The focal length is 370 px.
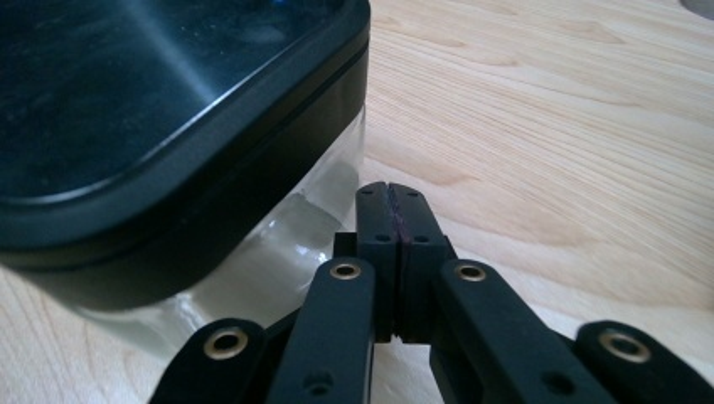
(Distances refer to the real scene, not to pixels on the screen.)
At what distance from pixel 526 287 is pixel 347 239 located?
7.6 cm

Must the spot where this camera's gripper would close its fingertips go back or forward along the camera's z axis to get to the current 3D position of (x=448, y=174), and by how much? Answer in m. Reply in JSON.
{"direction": "forward", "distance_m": 0.045}

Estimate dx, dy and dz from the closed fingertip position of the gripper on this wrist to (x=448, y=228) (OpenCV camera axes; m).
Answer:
(0.027, 0.004, 0.029)

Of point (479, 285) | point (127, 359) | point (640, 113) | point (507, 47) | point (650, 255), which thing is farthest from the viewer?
point (507, 47)

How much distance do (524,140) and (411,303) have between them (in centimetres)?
12.5

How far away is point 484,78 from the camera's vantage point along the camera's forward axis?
7.88 inches

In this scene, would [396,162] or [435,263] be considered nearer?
[435,263]

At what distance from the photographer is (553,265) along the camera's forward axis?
13.2 cm

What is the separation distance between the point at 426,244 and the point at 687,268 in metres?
0.120

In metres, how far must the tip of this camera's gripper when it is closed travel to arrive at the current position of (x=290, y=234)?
0.036

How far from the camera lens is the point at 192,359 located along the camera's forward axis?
0.054 meters

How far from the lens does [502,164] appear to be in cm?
16.2

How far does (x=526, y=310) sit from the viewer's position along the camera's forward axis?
0.060 metres

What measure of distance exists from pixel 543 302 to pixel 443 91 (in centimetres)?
11.7

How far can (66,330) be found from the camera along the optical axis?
0.116 metres

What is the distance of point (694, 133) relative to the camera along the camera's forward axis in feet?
0.572

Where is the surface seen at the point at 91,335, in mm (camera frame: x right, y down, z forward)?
(-84, 43, 116)

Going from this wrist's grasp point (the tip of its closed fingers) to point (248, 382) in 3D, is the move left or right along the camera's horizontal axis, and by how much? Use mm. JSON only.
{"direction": "left", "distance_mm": 24}

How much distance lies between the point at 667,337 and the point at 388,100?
0.479 feet

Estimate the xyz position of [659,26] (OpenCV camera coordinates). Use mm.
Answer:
(197, -114, 237)

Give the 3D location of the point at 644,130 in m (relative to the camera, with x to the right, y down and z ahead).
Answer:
(0.139, -0.035, 0.176)

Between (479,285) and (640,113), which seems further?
(640,113)

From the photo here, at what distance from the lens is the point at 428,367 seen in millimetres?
110

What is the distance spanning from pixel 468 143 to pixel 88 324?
0.533 ft

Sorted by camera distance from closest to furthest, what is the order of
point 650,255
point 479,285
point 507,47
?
point 479,285, point 650,255, point 507,47

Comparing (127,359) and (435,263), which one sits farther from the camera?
(127,359)

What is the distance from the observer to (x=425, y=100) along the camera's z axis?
0.188 meters
